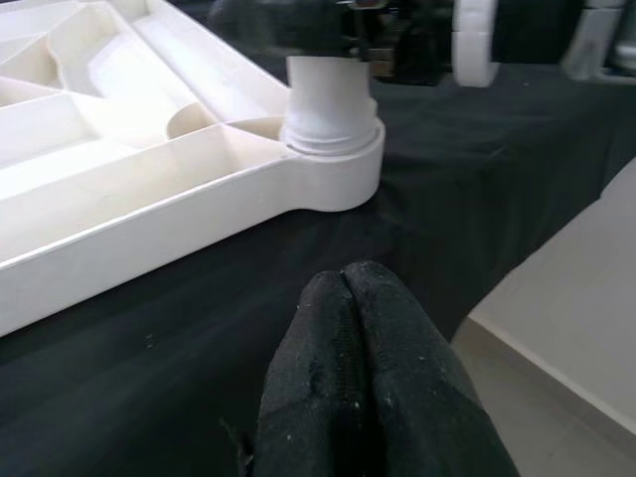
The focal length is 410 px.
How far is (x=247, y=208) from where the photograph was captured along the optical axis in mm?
189

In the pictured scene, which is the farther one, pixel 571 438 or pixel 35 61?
pixel 571 438

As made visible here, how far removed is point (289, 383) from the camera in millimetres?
62

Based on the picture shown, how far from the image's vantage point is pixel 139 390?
141 mm

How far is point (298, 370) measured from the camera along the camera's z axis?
0.207 ft

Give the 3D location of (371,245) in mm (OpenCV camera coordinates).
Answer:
(23, 4, 191)

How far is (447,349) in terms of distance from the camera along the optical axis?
2.60 inches

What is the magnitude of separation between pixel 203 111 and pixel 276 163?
0.259ft

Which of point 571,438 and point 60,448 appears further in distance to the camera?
point 571,438

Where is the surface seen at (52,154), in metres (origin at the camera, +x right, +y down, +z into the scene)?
(-0.167, -0.052, 0.246)

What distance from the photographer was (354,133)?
18.1 cm

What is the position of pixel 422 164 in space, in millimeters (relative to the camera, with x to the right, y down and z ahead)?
(57, -42, 229)

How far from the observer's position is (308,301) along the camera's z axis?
0.08m

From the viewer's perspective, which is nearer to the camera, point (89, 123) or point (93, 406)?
point (93, 406)

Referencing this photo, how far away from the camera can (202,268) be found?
17.9 centimetres

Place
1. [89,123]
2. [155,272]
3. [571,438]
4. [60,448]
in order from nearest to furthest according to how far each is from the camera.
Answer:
[60,448], [155,272], [89,123], [571,438]

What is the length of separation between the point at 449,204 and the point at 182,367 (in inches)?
5.98

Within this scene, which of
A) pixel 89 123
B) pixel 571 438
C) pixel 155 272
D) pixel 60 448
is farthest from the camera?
pixel 571 438

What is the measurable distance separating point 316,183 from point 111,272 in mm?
98

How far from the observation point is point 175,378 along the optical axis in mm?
143

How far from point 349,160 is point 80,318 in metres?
0.13

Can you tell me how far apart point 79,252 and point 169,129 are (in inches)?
3.95

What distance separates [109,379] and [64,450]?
0.02 meters
